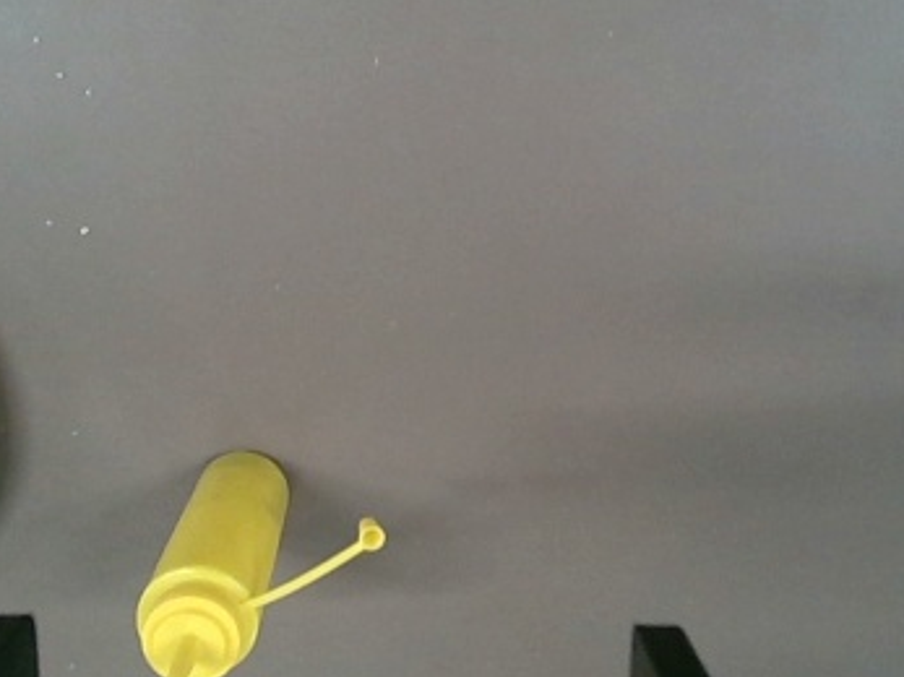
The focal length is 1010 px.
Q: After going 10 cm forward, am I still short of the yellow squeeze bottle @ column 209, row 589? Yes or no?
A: yes
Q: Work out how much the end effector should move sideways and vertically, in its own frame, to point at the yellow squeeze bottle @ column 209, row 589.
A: You'd move 2.5 in left and 3.3 in down.
